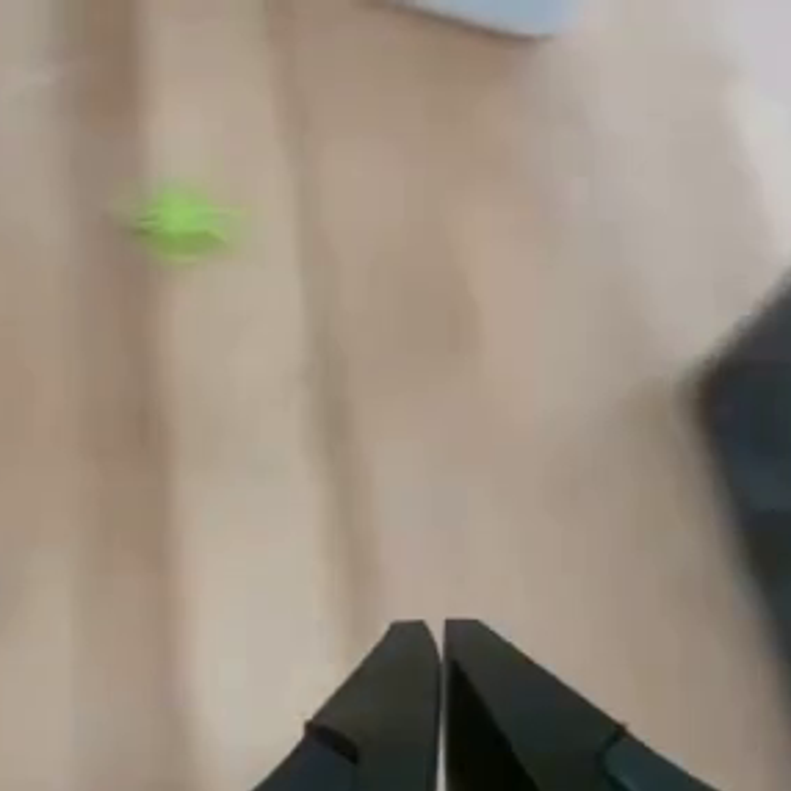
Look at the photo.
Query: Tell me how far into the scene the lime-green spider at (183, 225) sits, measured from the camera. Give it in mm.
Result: Approx. 241 millimeters.
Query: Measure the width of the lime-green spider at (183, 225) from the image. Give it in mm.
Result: Approx. 24 millimeters.
